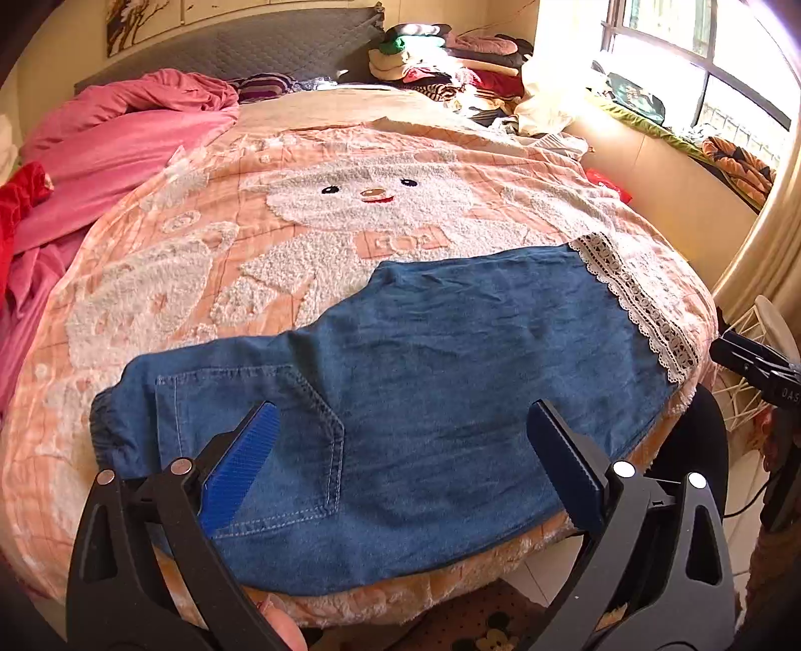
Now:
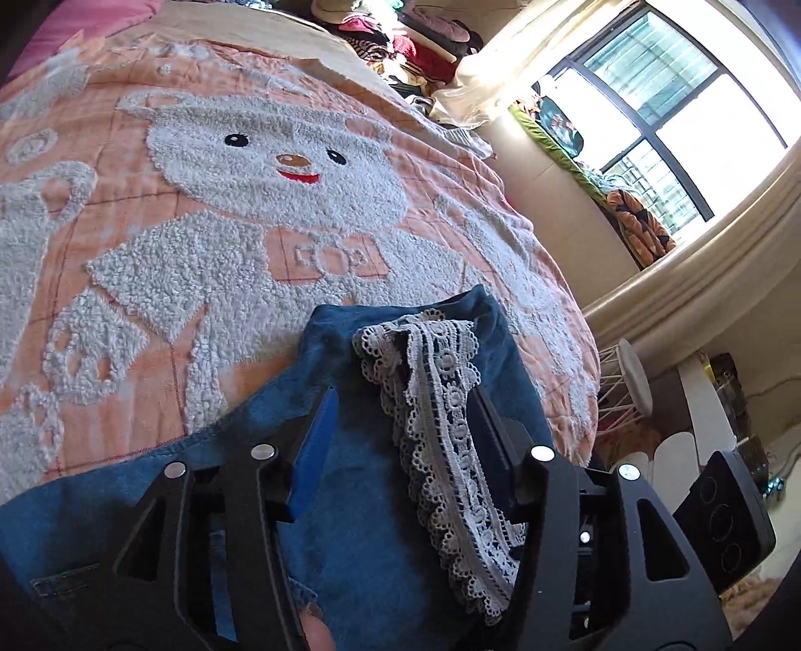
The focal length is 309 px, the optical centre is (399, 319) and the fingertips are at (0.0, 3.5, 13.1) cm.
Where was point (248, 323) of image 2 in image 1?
[341, 281]
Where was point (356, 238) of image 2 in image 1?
[423, 228]
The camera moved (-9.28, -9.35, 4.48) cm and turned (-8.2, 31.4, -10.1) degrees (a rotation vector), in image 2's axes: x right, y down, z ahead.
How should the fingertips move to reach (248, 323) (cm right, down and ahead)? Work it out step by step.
In image 1: (341, 281)
Lens distortion: small
With the camera's turn undone = (341, 281) rotated by (8.2, -31.4, 10.1) degrees = (131, 182)
Shift in y = 182 − 323 = -141 px
Pixels from centre = 182 − 319 = -137 px
Depth = (focal length × move down − pixels from centre × move ahead) ÷ shift = (309 × (-9.35) − (-137) × 4.48) ÷ (-141) = (-2889.15 − (-613.76)) ÷ (-141) = -2275.39 ÷ (-141) = 16.1 cm
Right of the camera ≈ -8.5 cm
Down from the camera ≈ 0.2 cm
Offset = (right, down, depth) − fingertips = (-8.5, 0.2, 16.1) − (0.0, 3.5, 13.1) = (-8.5, -3.3, 3.0) cm
Between the fingers? no
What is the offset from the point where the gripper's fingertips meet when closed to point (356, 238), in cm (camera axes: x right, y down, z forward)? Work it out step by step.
In image 1: (423, 228)
Lens distortion: small
With the camera's turn undone = (423, 228) rotated by (8.2, -31.4, 10.1) degrees = (263, 154)
Shift in x = 263 − 356 = -93 px
Pixels from centre = 263 − 399 = -136 px
Depth = (focal length × move right − pixels from centre × move ahead) ÷ shift = (309 × (-9.28) − (-136) × 4.48) ÷ (-93) = (-2867.52 − (-609.28)) ÷ (-93) = -2258.24 ÷ (-93) = 24.3 cm
Right of the camera ≈ -3.5 cm
Down from the camera ≈ -6.6 cm
Offset = (right, down, depth) − fingertips = (-3.5, -6.6, 24.3) − (0.0, 3.5, 13.1) = (-3.5, -10.1, 11.2) cm
Between the fingers? no
